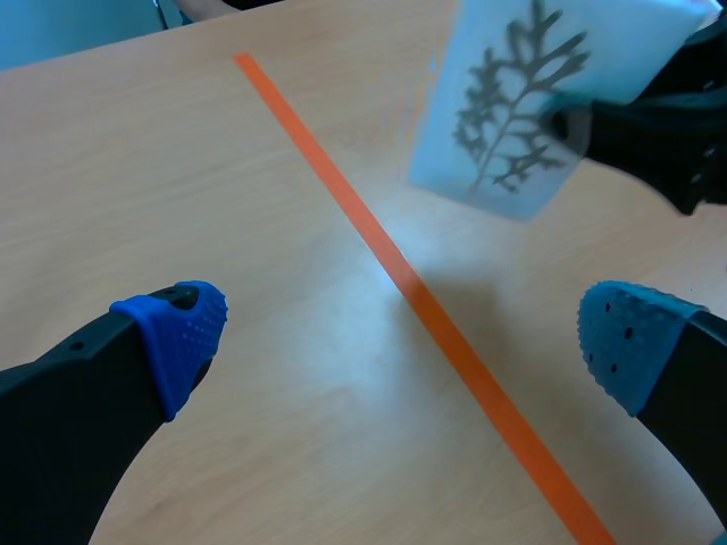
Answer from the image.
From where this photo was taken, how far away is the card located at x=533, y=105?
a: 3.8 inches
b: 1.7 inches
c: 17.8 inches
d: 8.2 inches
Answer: d
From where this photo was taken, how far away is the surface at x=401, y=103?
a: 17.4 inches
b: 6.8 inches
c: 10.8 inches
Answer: a
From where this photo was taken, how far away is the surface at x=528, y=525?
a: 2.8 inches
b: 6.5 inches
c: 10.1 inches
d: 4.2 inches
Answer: c
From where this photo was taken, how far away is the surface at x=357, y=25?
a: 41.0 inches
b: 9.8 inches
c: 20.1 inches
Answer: c
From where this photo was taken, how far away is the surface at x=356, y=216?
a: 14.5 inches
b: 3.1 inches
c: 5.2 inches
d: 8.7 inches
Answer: a
